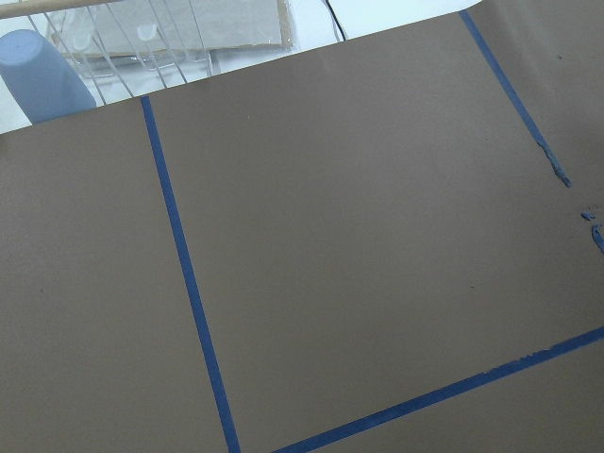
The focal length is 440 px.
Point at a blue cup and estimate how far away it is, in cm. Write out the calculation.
Pixel: (44, 85)
Opposite edges: (12, 95), (65, 60)
Size in the image = √((65 - 12)² + (95 - 60)²) = 64 px
Actual size ≈ 6.8 cm
Distance = focal length × actual size / size in the image = 440 × 6.8 / 64 = 46.8 cm
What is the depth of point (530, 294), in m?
0.426
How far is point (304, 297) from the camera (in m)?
0.424
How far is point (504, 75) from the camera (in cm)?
51.4
